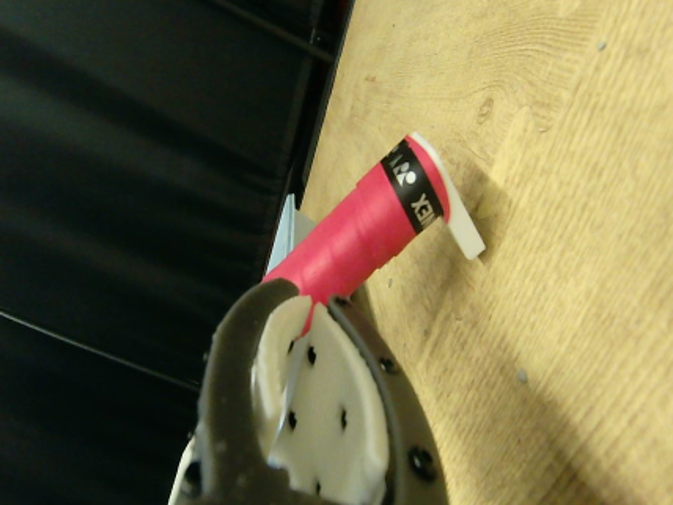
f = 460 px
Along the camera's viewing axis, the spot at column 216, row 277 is 69 cm out.
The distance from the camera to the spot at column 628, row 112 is 10 cm.
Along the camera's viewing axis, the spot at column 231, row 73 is 61 cm out.
